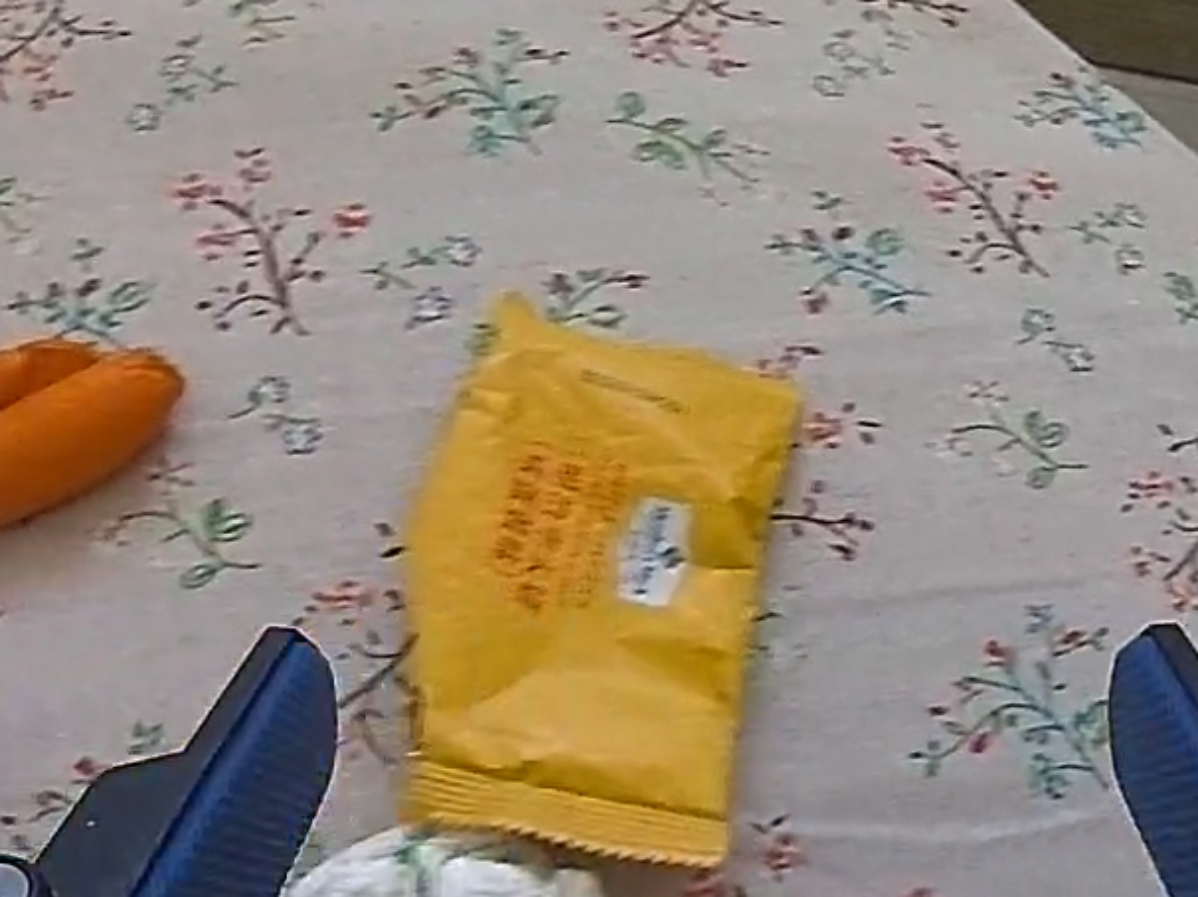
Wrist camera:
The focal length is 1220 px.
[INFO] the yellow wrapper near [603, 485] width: 7.2 cm
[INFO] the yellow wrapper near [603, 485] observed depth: 25.8 cm
